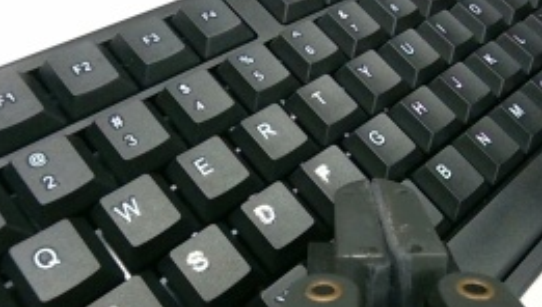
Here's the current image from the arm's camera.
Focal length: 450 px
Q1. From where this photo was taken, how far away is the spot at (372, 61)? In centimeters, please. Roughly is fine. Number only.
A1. 13

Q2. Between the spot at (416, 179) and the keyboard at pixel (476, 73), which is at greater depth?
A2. keyboard at pixel (476, 73)

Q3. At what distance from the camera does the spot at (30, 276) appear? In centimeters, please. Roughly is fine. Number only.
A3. 9

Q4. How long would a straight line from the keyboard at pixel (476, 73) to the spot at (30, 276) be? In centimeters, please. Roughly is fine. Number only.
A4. 13

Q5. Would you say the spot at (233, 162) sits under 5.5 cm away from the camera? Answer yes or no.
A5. no

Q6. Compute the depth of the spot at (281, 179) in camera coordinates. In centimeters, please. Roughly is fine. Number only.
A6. 12

